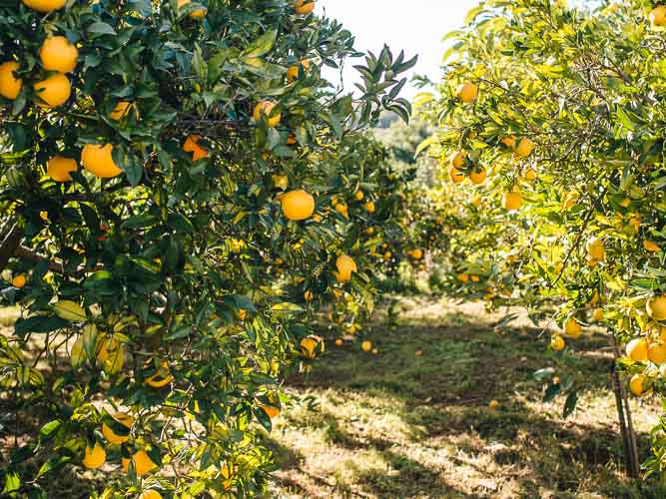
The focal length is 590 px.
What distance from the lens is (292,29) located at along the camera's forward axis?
220 cm

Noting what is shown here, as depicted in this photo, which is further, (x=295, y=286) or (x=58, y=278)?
(x=295, y=286)

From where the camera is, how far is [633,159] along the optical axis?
1878 mm

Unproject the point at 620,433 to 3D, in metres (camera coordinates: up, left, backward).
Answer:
(-1.56, -2.43, -4.78)

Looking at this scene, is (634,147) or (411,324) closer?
(634,147)

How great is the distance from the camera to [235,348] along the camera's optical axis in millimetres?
2071

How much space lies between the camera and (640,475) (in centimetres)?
395

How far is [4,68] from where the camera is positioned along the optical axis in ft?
4.40

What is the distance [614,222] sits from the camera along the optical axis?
82.3 inches

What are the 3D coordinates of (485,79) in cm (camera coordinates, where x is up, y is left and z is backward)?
(73, -66, -249)

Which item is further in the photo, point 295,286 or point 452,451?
point 452,451

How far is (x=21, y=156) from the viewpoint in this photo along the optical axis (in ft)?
5.81

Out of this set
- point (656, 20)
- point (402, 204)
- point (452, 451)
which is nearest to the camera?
point (656, 20)

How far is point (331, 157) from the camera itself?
1994 millimetres

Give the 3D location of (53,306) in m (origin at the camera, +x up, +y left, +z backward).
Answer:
(-0.14, 0.68, -1.51)

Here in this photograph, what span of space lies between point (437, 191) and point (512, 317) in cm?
795

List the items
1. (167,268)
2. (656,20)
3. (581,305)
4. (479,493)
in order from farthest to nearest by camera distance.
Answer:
(479,493)
(656,20)
(581,305)
(167,268)

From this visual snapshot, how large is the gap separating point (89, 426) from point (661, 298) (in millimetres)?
1735

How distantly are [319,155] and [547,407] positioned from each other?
14.7 feet

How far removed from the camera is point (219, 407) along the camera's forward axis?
1.76m

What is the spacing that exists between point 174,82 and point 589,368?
6256mm

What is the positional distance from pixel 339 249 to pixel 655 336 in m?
1.20

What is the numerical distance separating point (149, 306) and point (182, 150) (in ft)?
1.39
